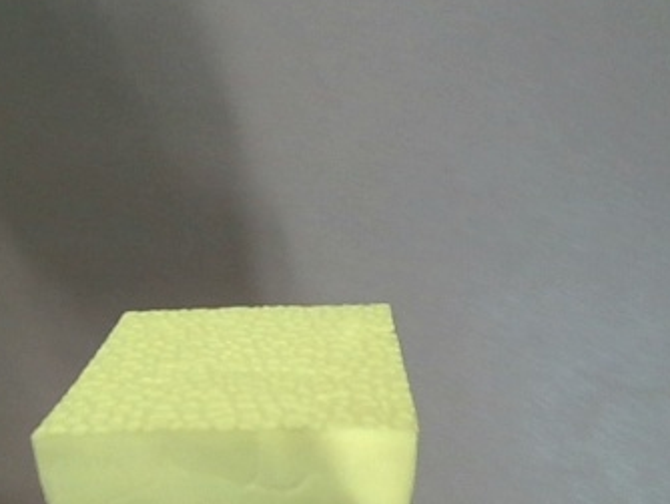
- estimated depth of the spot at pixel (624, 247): 27.4 centimeters
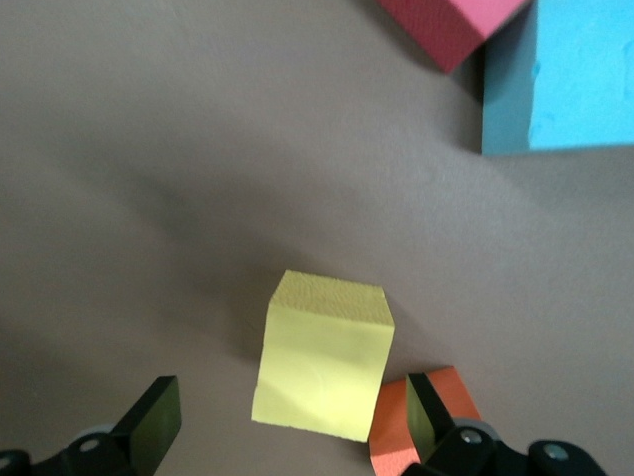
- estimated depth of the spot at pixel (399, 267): 23.3 centimeters
